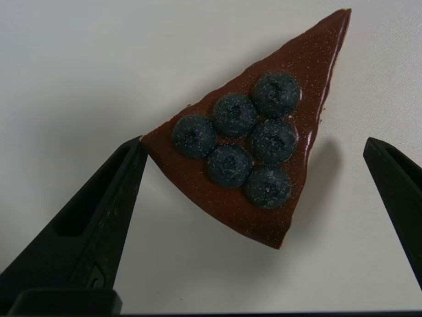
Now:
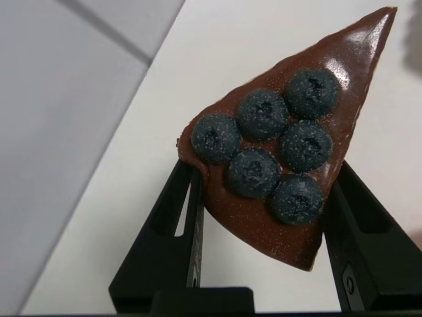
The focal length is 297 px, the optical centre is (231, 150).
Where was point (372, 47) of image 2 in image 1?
moved
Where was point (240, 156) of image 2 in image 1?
moved
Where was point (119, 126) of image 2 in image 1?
out of view
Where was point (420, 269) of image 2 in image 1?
on the gripper
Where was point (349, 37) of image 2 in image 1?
moved
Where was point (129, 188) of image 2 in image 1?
out of view
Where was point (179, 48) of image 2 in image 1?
out of view
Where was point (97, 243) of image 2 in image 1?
out of view
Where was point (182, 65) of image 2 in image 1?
out of view
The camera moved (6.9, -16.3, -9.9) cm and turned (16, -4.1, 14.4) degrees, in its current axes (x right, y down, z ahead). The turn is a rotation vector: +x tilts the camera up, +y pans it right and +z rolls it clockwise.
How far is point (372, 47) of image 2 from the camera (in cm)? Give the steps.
In image 1: it moved, so can't triangulate
Depth by eye ≈ 9.1 cm
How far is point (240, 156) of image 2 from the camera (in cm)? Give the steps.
In image 1: it moved, so can't triangulate
Depth by eye ≈ 9.3 cm
